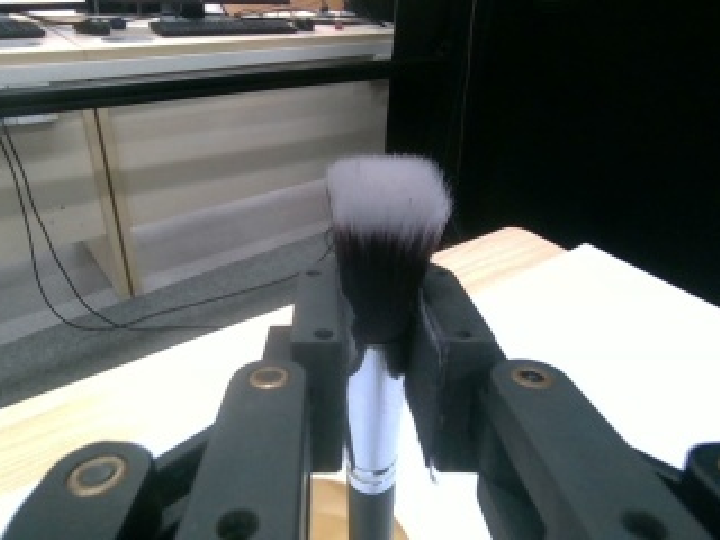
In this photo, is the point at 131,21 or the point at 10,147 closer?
the point at 10,147

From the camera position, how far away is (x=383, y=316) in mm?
86

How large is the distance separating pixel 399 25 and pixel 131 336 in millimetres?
1128

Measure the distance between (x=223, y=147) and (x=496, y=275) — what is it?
1140 mm

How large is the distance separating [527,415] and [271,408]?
3.3cm

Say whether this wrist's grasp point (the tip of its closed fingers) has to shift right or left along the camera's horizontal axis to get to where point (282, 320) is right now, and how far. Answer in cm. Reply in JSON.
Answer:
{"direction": "left", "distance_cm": 7.8}

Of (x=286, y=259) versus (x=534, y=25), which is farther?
(x=286, y=259)

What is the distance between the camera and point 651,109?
104.7 cm

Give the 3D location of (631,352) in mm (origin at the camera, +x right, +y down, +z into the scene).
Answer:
(245, 75, 459)

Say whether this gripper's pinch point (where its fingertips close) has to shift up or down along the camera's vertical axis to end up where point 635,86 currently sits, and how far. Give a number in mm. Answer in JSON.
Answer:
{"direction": "up", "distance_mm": 395}

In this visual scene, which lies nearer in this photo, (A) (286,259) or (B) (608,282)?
(B) (608,282)

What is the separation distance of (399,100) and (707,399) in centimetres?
108.2

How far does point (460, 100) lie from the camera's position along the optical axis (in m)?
1.431

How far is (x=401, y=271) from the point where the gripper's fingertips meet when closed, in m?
0.033

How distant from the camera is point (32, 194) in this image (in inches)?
45.67

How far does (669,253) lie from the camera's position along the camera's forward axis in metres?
1.087

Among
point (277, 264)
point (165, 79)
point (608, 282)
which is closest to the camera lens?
point (608, 282)

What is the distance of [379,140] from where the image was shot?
1.935m

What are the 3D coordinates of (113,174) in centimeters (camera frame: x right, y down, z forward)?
(-67.3, -26.1, 128.6)

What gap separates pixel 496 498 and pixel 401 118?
4.476 feet

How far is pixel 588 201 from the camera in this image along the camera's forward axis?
4.021 feet

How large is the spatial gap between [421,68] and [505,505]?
136.1 centimetres

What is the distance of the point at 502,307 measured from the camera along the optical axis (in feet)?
1.640

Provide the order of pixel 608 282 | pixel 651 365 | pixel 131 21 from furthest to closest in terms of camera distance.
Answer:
pixel 131 21 → pixel 608 282 → pixel 651 365

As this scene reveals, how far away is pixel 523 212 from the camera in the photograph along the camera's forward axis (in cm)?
141.1

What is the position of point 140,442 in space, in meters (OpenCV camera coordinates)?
(-0.155, 0.122, 0.333)

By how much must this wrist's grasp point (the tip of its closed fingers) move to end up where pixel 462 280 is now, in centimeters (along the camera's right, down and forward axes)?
(11.4, 0.4, 45.6)
